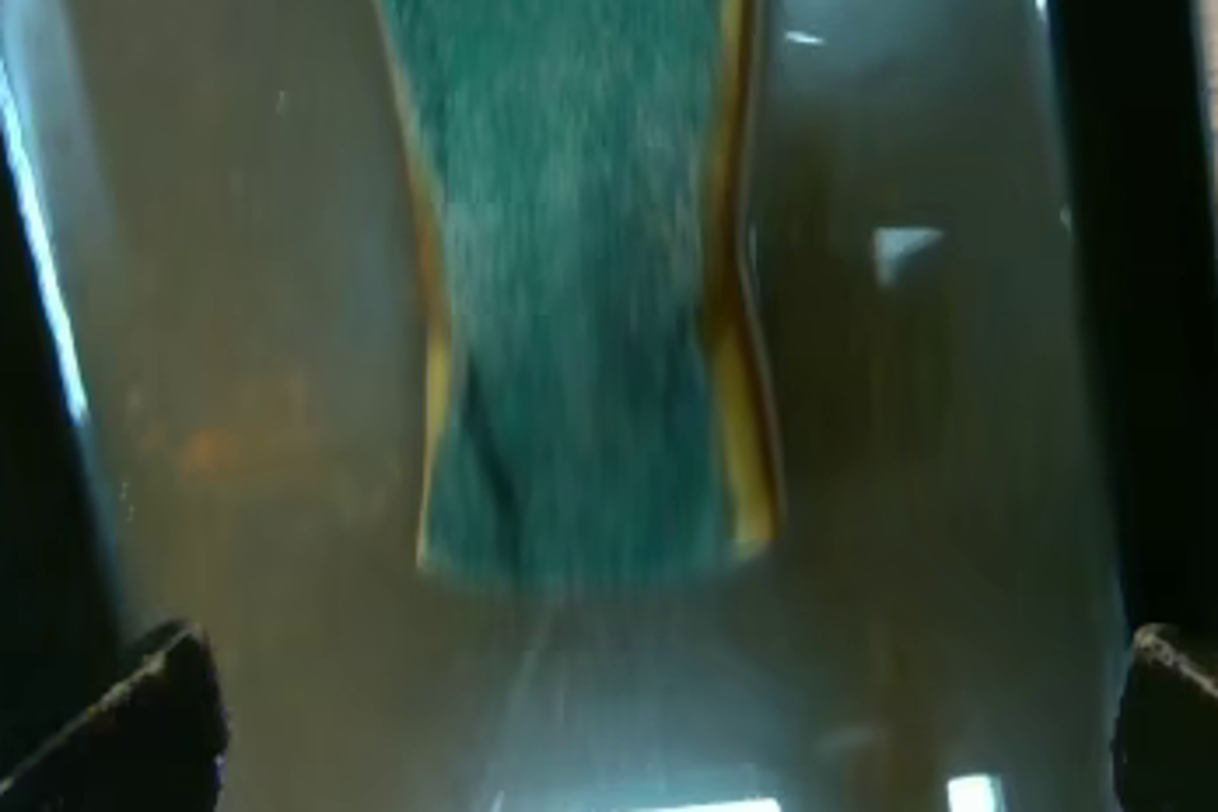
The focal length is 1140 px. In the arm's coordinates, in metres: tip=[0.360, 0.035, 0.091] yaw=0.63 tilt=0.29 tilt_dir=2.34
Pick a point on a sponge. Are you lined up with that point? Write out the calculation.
Sponge: at (572, 68)
Spot straight below the gripper: (686, 448)
Offset right in the image ≈ -0.016 m
Offset up in the image ≈ 0.053 m
Image right, in the arm's axes = (cos(yaw), sin(yaw)) = (cos(0.63), sin(0.63)) = (0.808, 0.589)
Image up, in the arm's axes = (-sin(yaw), cos(yaw)) = (-0.589, 0.808)
Move = offset right * image right + offset up * image up = -0.016 * (0.808, 0.589) + 0.053 * (-0.589, 0.808) = (-0.044, 0.033) m
Goal = tip + move = (0.360, 0.035) + (-0.044, 0.033) = (0.316, 0.068) m
Distance to move = sqrt((-0.044)^2 + 0.033^2) = 0.055 m
Lined up (within 0.02 m)? 0.055 >= 0.02, so no
